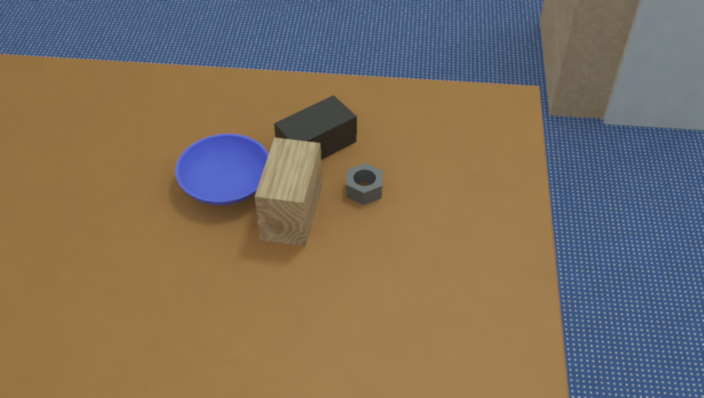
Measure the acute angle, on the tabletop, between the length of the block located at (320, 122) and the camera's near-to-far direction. 54 degrees.
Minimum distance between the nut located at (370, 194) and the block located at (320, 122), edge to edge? 5 centimeters.
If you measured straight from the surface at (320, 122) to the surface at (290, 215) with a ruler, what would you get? 15 centimeters.
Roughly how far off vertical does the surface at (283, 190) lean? 90 degrees.
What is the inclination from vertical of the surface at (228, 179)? 90 degrees.
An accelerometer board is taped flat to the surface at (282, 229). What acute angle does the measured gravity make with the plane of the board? 0 degrees.
